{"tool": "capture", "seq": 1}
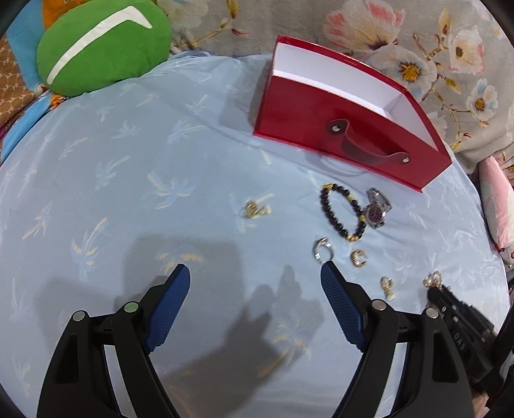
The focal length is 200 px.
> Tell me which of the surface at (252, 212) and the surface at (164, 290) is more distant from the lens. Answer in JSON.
{"answer": "surface at (252, 212)"}
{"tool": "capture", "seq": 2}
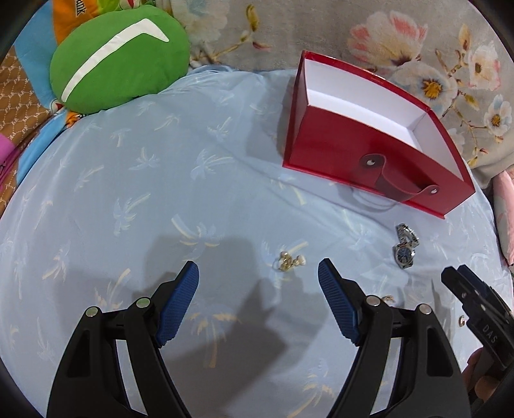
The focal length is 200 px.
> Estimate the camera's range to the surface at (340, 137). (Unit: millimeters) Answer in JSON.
{"answer_mm": 188}
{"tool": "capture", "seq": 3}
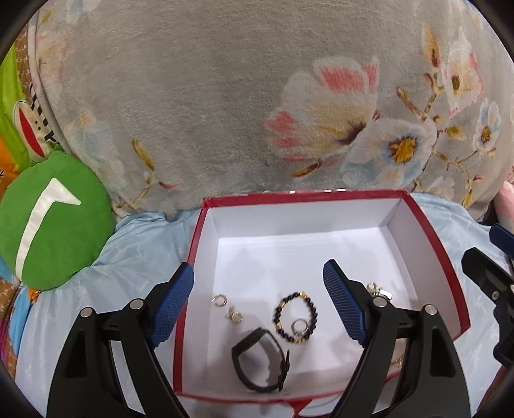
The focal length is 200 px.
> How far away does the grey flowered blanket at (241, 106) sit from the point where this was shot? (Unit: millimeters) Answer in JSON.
{"answer_mm": 250}
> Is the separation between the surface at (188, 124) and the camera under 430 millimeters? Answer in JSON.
{"answer": true}
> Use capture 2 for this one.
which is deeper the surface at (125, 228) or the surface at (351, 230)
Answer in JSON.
{"answer": "surface at (351, 230)"}
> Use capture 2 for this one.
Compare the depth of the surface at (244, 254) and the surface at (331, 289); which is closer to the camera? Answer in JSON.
{"answer": "surface at (331, 289)"}
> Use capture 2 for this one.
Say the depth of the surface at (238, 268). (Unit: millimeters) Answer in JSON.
{"answer_mm": 158}
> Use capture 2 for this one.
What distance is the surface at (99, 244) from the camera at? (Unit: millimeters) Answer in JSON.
{"answer_mm": 143}
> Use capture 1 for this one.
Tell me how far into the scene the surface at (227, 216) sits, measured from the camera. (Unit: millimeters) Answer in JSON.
{"answer_mm": 179}
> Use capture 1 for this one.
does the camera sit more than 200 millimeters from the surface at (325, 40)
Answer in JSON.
{"answer": true}
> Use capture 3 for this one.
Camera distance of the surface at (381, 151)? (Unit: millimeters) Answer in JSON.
{"answer_mm": 296}
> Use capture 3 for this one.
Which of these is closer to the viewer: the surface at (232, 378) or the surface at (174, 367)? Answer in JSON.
{"answer": "surface at (174, 367)"}
